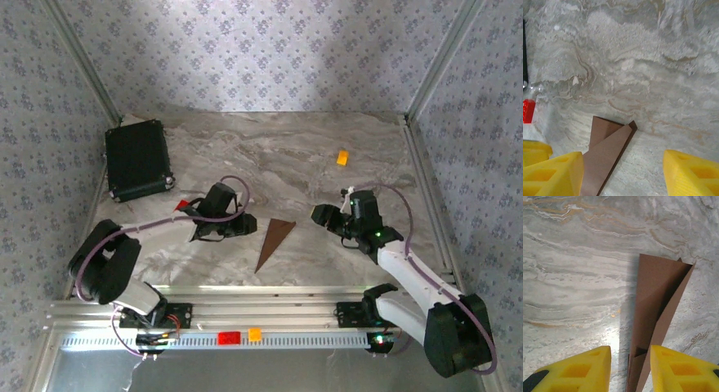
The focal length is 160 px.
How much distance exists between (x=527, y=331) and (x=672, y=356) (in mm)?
93

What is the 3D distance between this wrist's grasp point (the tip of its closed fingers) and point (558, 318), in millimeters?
60

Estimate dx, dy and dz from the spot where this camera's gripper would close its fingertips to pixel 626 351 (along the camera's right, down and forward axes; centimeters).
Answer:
(0.0, 2.3, 6.7)

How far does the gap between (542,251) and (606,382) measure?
9.0 cm

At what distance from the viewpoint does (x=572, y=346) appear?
0.128 metres

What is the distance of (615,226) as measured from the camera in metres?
0.138

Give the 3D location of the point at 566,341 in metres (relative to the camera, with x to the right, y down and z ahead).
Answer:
(-0.042, 0.037, 0.124)

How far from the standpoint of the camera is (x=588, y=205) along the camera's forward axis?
12.3cm

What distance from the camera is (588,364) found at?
71 mm

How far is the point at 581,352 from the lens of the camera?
132 millimetres

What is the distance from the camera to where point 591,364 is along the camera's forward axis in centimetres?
7.0

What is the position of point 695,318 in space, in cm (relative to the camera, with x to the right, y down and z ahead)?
(10.9, 3.6, 22.8)

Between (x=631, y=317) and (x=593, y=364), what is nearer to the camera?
(x=593, y=364)

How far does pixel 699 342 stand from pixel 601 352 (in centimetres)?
21.3

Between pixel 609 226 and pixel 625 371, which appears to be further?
pixel 625 371

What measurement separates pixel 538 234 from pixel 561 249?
1.7cm

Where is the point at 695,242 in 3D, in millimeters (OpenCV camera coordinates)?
(100, -69, 209)

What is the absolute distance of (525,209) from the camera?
101mm

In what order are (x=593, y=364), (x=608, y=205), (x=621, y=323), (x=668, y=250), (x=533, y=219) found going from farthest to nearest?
1. (x=668, y=250)
2. (x=621, y=323)
3. (x=608, y=205)
4. (x=533, y=219)
5. (x=593, y=364)

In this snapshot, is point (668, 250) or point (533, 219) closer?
point (533, 219)

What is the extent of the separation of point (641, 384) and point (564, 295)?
0.123 metres

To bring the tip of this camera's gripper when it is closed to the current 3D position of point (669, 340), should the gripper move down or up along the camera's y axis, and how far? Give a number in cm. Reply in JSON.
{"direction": "down", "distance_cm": 2.3}

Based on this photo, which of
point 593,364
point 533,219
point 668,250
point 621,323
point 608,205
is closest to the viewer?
point 593,364

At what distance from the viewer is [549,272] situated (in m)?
0.113

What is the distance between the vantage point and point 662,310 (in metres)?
0.173

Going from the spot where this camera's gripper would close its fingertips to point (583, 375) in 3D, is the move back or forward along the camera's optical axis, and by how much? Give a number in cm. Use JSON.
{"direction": "back", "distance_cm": 2.0}

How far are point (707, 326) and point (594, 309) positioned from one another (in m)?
0.204
